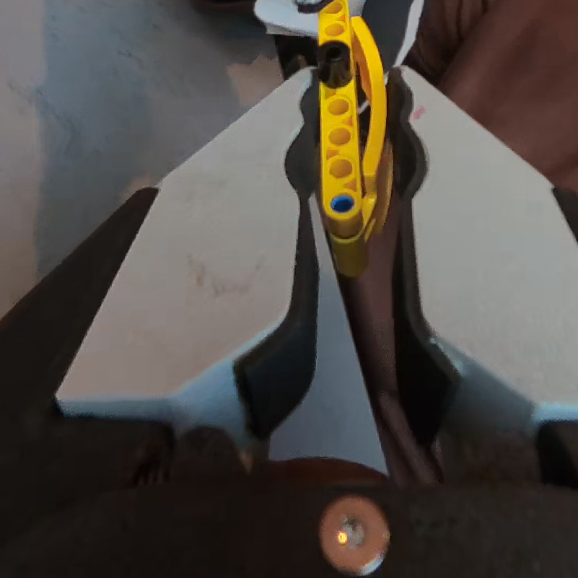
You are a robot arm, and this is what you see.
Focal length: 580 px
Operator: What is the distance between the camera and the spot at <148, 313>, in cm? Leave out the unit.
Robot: 8.0
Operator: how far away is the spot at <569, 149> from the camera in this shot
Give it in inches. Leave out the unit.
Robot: 12.7
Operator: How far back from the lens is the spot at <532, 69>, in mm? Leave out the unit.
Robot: 347
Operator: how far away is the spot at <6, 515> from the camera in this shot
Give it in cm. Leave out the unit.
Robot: 6.6
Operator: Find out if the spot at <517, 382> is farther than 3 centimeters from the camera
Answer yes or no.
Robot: Yes.
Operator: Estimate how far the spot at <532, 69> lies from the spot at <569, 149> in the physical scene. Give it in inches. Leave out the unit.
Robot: 2.6
